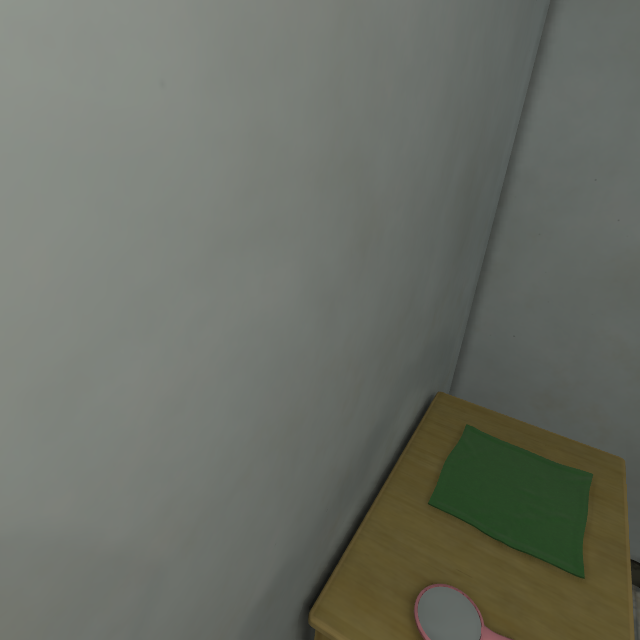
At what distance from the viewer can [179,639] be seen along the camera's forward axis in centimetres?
41.5

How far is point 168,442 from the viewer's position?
0.32 m

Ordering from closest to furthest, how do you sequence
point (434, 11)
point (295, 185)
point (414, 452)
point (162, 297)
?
point (162, 297) → point (295, 185) → point (434, 11) → point (414, 452)

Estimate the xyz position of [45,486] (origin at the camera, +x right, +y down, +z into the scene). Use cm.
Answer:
(-14.5, 8.8, 23.6)

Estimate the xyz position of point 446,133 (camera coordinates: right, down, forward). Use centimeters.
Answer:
(19.3, -28.5, 68.3)

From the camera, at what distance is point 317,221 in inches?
16.14

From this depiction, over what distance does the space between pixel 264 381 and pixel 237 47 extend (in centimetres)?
26.3

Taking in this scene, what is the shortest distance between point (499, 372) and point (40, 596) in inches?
60.88

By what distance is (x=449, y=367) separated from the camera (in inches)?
59.56

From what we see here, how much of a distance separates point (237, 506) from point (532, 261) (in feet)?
4.12

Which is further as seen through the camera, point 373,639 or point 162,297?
point 373,639

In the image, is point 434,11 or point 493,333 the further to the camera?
point 493,333

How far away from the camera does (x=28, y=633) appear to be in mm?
255

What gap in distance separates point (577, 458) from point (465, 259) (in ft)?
1.86

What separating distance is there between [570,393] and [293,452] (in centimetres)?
129.4

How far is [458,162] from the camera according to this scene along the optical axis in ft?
2.62

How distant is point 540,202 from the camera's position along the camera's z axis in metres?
1.31

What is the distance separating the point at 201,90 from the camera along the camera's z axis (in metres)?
0.25

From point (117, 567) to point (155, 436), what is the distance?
0.10 m

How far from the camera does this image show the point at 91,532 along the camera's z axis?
0.28m

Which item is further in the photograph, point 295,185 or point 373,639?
point 373,639

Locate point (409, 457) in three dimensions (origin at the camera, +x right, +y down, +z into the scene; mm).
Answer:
(215, 330, 1075)

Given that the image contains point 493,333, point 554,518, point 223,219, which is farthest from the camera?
point 493,333
